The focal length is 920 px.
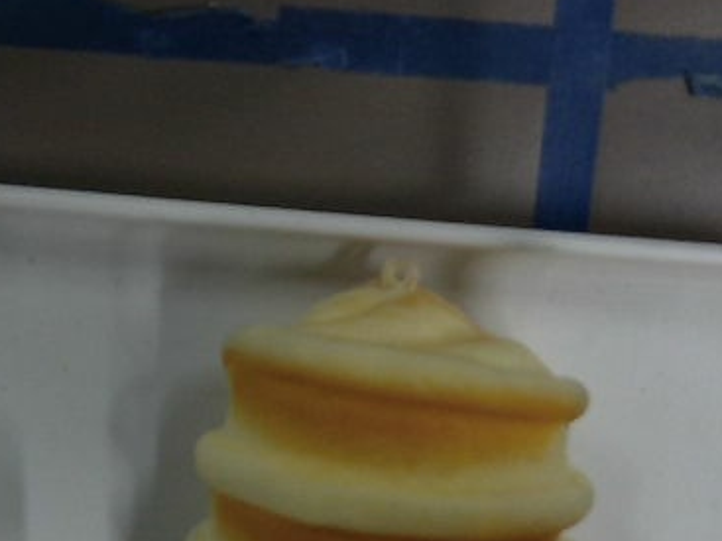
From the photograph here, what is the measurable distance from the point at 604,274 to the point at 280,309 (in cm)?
5.8

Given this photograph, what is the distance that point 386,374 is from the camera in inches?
5.02

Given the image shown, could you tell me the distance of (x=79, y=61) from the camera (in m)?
0.156

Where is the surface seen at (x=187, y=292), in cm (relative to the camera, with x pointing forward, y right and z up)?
(16.2, -3.1, -0.4)

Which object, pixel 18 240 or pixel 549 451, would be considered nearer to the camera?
pixel 549 451

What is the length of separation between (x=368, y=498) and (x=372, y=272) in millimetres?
48

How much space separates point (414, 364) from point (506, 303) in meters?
0.042

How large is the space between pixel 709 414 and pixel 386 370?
76 millimetres

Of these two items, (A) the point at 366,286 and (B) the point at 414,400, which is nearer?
(B) the point at 414,400

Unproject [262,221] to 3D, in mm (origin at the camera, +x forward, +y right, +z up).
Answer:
(153, -16, 8)

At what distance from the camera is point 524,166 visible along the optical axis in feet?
0.534

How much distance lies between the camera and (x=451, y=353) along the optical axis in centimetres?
13.5

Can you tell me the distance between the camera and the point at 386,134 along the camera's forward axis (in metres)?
0.161

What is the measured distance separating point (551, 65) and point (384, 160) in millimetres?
33

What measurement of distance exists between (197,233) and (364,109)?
0.118 ft

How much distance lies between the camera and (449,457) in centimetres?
12.8

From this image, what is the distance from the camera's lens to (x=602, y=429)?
171 mm

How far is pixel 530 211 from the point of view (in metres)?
0.164

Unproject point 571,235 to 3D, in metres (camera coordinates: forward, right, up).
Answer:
(0.153, 0.035, 0.006)

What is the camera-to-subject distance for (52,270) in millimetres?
160

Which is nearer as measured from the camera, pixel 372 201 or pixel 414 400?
pixel 414 400
